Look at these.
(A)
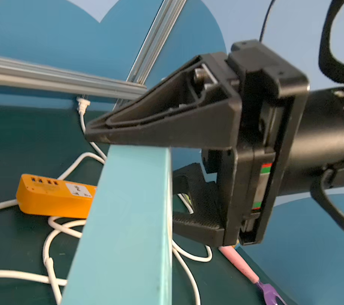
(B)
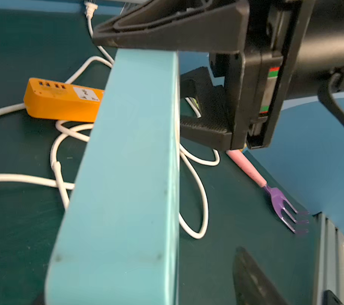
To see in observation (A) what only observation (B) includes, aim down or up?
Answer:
Down.
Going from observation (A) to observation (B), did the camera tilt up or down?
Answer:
Down.
